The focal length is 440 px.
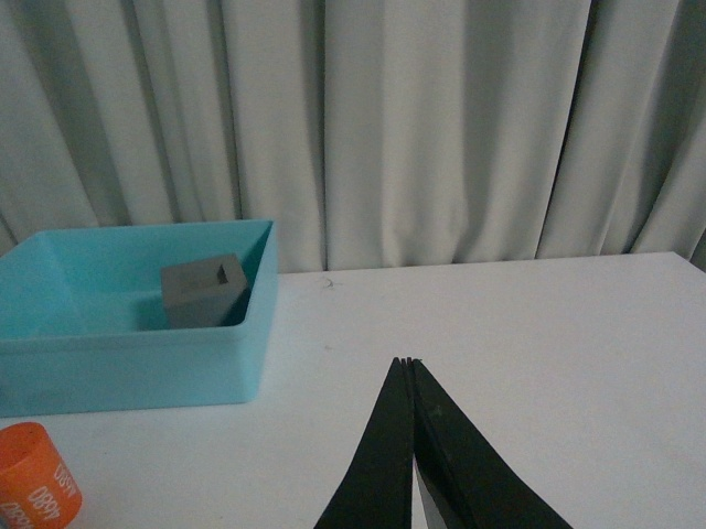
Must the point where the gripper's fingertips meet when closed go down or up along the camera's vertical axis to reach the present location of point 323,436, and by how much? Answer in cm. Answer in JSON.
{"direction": "down", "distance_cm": 13.3}

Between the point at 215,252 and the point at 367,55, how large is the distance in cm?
31.6

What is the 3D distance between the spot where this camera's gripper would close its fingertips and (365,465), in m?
0.034

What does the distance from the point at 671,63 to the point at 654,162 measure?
0.131 meters

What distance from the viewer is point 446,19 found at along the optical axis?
0.491m

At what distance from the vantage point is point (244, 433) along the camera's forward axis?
16.28 inches

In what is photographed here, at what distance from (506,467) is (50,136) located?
25.08 inches

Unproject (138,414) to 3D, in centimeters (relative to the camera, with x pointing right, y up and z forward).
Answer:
(-21.5, -14.5, 43.5)

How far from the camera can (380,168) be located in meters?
0.563

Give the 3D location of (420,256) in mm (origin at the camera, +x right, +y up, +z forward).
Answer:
(103, 21, 674)

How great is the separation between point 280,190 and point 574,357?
412mm

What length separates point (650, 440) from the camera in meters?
0.396

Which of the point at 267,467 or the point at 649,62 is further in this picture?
the point at 649,62

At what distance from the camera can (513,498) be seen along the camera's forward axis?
61 millimetres

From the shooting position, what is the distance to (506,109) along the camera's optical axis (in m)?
0.535

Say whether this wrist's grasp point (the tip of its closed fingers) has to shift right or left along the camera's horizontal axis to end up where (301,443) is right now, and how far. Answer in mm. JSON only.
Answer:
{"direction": "left", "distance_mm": 56}

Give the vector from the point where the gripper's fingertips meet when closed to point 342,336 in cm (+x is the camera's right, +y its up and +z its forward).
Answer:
(-2.1, -5.9, 43.3)

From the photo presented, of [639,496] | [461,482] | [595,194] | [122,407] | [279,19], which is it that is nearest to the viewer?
[461,482]

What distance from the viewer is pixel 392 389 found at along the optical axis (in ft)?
0.281

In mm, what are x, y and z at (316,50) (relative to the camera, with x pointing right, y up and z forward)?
(-44, 255, 507)

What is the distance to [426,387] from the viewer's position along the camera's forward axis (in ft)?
0.283

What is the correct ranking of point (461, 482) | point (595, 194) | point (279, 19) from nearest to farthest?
point (461, 482)
point (279, 19)
point (595, 194)

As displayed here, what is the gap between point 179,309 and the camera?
0.452 m

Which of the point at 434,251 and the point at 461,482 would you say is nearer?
the point at 461,482

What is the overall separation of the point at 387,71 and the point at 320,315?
30.5 centimetres

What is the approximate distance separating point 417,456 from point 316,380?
1.315 feet
